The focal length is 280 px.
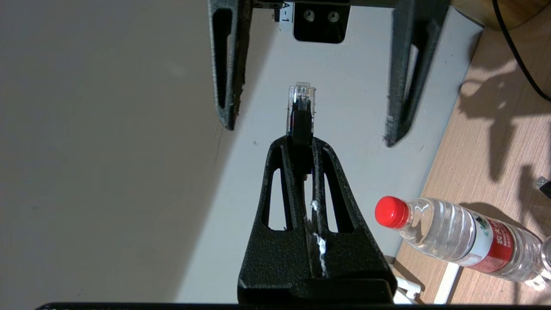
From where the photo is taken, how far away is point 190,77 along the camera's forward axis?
440 mm

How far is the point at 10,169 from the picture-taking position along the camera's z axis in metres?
0.398

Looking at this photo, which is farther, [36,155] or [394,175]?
[394,175]

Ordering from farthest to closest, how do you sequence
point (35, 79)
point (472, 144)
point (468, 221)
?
point (472, 144) → point (35, 79) → point (468, 221)

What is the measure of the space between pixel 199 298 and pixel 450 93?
0.588 metres

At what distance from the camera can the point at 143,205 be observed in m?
0.443

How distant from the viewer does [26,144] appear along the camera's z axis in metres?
0.399

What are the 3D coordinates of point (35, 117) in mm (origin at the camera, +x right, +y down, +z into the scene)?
(-353, -59, 399)

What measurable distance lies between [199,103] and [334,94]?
228mm

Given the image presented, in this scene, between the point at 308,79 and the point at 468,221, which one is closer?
the point at 468,221

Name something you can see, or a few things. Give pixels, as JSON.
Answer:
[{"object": "water bottle", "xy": [456, 237]}, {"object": "ethernet cable", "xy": [301, 113]}]

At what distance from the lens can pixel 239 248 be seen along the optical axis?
1.561 feet

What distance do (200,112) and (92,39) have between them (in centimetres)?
18.5

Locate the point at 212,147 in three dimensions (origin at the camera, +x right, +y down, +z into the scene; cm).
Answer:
(-10.7, -1.8, 45.6)

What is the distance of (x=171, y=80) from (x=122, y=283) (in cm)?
33.8

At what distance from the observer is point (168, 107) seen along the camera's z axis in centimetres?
43.8

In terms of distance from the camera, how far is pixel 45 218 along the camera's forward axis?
1.364 feet

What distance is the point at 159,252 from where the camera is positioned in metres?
0.454
